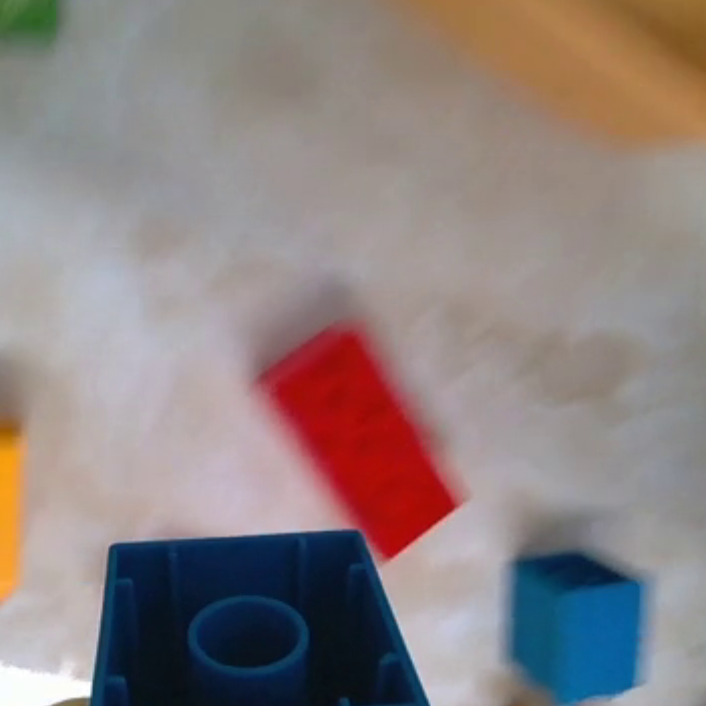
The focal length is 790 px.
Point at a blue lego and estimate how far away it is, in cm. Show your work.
Location: (576, 608)
Edge pixels: (570, 705), (580, 553)
Size in pixels = sqrt((580 - 570)^2 + (705 - 553)^2) = 152 px
Actual size ≈ 5.1 cm
Depth = focal length * actual size / size in pixels = 790 * 5.1 / 152 = 26.5 cm
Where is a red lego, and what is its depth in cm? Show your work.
Location: (330, 387)
Edge pixels: (319, 470), (405, 410)
Size in pixels = sqrt((405 - 319)^2 + (470 - 410)^2) = 105 px
Actual size ≈ 3.0 cm
Depth = focal length * actual size / size in pixels = 790 * 3.0 / 105 = 22.6 cm
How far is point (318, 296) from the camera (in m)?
0.236
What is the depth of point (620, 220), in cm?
25.6
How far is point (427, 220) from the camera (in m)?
0.240
